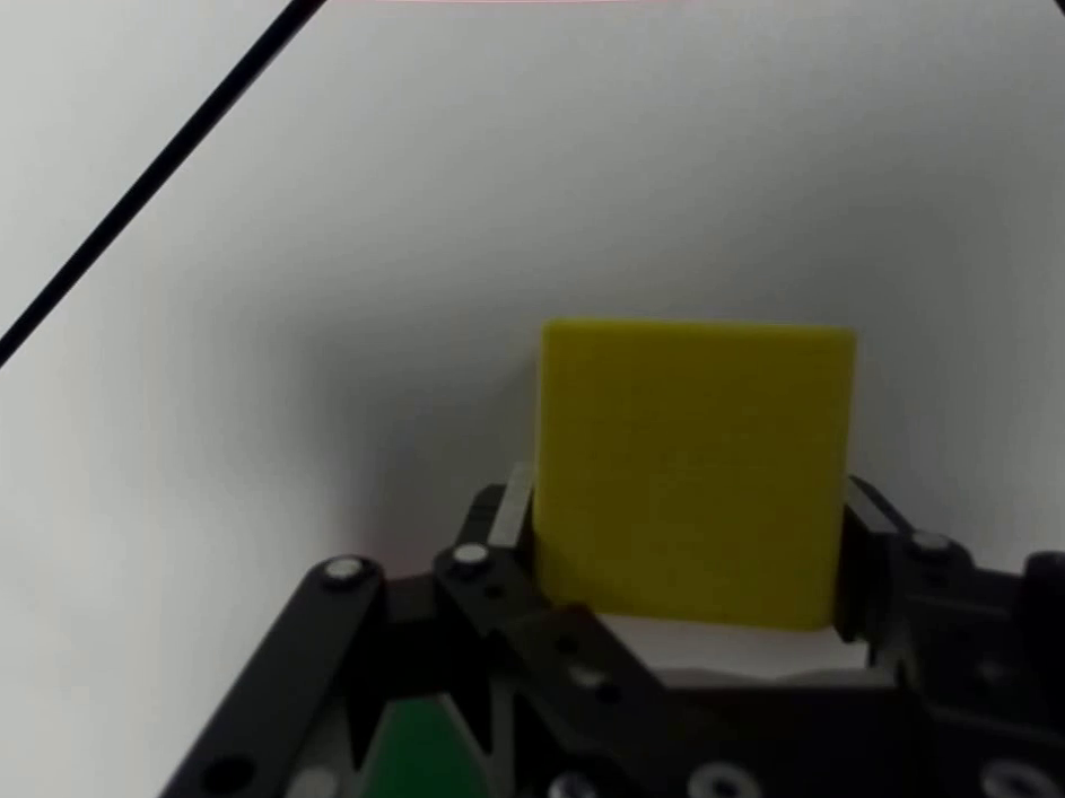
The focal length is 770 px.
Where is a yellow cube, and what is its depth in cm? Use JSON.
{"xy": [694, 475], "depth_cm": 13.6}
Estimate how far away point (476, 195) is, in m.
0.230
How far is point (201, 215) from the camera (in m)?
0.245
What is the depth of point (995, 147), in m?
0.206
